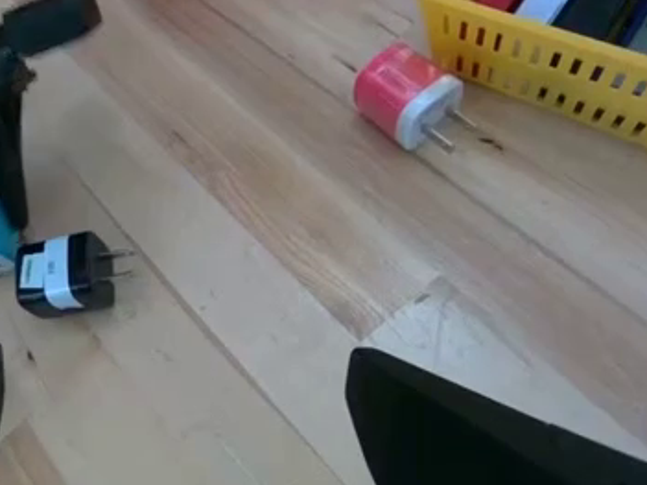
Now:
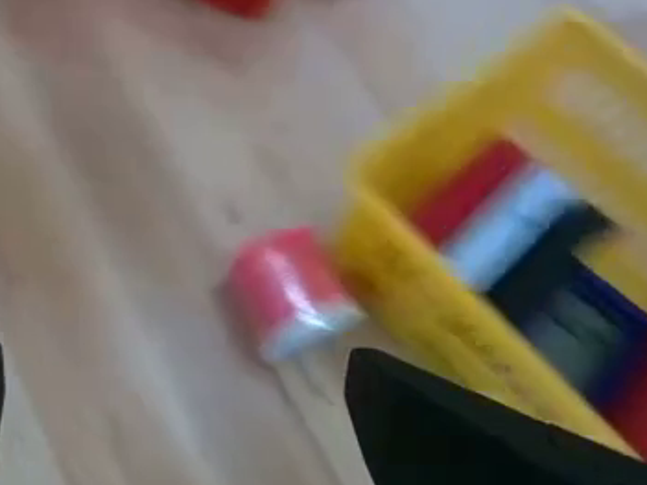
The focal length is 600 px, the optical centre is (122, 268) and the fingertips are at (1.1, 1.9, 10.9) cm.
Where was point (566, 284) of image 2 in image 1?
out of view
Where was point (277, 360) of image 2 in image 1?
[413, 145]
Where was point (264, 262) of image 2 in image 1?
[375, 78]
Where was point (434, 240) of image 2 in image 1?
[504, 8]
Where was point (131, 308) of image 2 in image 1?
[298, 154]
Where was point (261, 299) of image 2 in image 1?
[381, 107]
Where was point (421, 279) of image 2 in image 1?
[503, 39]
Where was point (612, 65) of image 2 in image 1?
out of view
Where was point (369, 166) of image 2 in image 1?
out of view
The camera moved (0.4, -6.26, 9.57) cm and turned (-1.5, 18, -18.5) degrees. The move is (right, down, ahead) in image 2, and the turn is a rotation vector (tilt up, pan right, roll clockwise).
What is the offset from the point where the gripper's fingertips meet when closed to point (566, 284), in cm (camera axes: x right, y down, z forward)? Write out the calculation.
In image 1: out of view, so can't triangulate
Depth ≈ 18.7 cm
Right of the camera ≈ 14.0 cm
Down from the camera ≈ 0.5 cm
From the fingertips = (right, down, depth) - fingertips = (14.0, 0.5, 18.7) - (1.1, 1.9, 10.9) = (12.9, -1.4, 7.8) cm
Between the fingers? no
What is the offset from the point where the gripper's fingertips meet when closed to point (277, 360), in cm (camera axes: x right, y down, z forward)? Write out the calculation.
In image 1: (413, 145)
Lens distortion: small
Without the rotation = (413, 145) rotated by (1.5, -18, 18.5) degrees = (232, 203)
Shift in y = 203 - 360 = -157 px
Pixels from centre = 203 - 268 = -65 px
Depth = (focal length * move down - pixels from centre * move ahead) / shift = (600 * (-6.26) - (-65) * 9.57) / (-157) = (-3756 - (-622.05)) / (-157) = -3133.95 / (-157) = 20.0 cm
Right of the camera = (x - centre x) * depth / focal length = (277 - 122) * 20.0 / 600 = 5.2 cm
Down from the camera = (y - centre y) * depth / focal length = (360 - 268) * 20.0 / 600 = 3.1 cm
From the fingertips = (right, down, depth) - fingertips = (5.2, 3.1, 20.0) - (1.1, 1.9, 10.9) = (4.1, 1.2, 9.1) cm
Between the fingers? no
